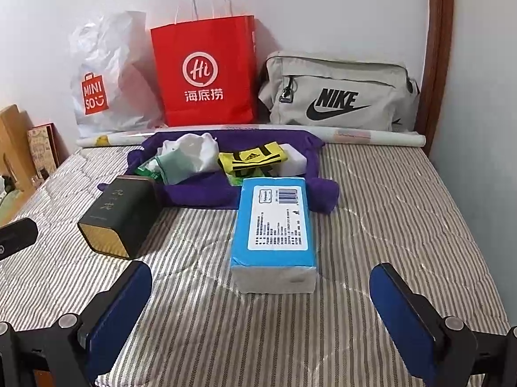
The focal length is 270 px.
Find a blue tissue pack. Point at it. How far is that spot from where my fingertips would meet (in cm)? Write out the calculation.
Where the fingertips would meet: pixel (263, 262), depth: about 12.9 cm
Blue tissue pack: pixel (273, 258), depth: about 27.3 cm
Ahead = object depth - fingertip depth = 27.3 - 12.9 = 14.4 cm
Right of the fingertips: about 1.2 cm
Down from the fingertips: about 3.7 cm
Distance = sqrt(ahead^2 + right^2 + down^2) = sqrt(14.4^2 + 1.2^2 + 3.7^2) = 14.9 cm
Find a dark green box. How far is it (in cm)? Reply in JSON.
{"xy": [115, 226], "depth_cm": 31.6}
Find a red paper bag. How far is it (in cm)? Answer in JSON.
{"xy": [204, 58], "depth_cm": 56.3}
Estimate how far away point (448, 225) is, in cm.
37.0
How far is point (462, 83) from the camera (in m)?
0.505
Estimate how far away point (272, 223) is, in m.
0.315
